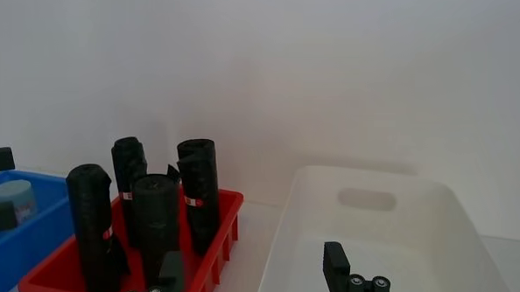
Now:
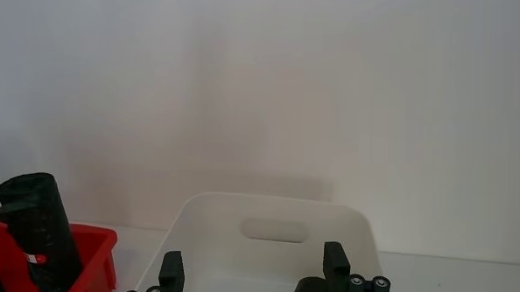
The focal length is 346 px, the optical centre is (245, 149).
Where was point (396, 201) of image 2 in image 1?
[472, 185]
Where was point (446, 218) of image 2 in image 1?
out of view
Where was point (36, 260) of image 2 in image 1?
[195, 204]
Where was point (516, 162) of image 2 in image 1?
out of view
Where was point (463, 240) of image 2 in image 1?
out of view
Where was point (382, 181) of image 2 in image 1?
[460, 167]
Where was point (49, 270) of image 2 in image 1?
[202, 213]
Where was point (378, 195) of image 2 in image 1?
[456, 179]
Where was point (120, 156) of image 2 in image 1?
[237, 140]
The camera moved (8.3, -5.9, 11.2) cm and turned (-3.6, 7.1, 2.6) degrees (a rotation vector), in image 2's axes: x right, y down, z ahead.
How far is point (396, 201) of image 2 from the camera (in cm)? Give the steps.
In image 1: (472, 185)
Lens distortion: small
Corrected for the turn = (472, 185) rotated by (3.6, -7.1, -2.6) degrees = (415, 153)
Disparity in y = 153 − 201 = -48 px
Pixels from centre = 153 − 149 = 4 px
Depth = (focal length × move down − pixels from centre × move ahead) / disparity = (346 × (-5.9) − 4 × 11.2) / (-48) = (-2041.4 − 44.8) / (-48) = -2086.2 / (-48) = 43.5 cm
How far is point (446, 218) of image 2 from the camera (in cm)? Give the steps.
In image 1: out of view, so can't triangulate
Depth by eye ≈ 43.3 cm
